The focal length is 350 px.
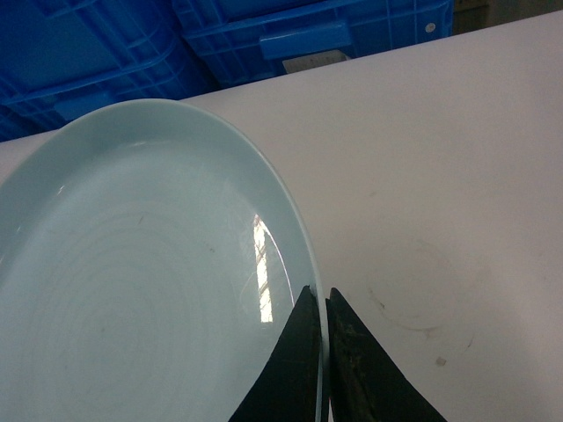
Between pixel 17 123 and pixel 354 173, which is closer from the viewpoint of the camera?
pixel 354 173

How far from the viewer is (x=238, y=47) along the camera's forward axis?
42.9cm

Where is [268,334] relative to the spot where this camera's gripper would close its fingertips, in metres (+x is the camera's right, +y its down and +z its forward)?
(-0.015, 0.012, 0.005)

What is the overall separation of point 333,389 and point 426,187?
23.4 centimetres

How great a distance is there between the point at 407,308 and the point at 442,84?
221 mm

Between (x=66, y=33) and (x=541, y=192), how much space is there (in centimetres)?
50.4

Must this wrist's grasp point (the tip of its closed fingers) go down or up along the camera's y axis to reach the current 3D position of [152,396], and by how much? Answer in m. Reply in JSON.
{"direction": "down", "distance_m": 0.036}

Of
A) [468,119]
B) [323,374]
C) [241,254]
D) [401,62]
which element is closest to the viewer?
[323,374]

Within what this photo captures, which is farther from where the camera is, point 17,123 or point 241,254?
point 17,123

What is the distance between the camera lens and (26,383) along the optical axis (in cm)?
13.6

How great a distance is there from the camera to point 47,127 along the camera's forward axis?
0.556 meters

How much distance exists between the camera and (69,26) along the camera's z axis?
1.298 feet

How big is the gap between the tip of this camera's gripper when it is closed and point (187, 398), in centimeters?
5.4

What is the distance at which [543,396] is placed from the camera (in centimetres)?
19.4

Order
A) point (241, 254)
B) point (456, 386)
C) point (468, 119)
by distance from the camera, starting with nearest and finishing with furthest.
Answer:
point (241, 254)
point (456, 386)
point (468, 119)

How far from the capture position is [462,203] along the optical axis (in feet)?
0.874

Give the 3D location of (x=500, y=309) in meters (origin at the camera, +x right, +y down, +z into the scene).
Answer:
(0.135, 0.058, 0.222)

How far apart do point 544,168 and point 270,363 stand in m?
0.282

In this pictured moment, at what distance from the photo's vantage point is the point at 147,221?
0.137 metres

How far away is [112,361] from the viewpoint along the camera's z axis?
12.5 cm

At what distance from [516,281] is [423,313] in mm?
63

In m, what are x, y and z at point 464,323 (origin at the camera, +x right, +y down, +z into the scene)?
(0.113, 0.067, 0.224)

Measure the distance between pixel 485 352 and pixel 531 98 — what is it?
220 mm

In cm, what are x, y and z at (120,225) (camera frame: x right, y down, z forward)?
(-6.7, 0.3, 14.1)

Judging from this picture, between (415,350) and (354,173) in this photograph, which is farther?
(354,173)

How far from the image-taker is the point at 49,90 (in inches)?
18.99

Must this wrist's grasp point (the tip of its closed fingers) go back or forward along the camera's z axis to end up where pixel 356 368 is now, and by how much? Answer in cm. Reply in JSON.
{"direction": "back", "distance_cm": 3.2}
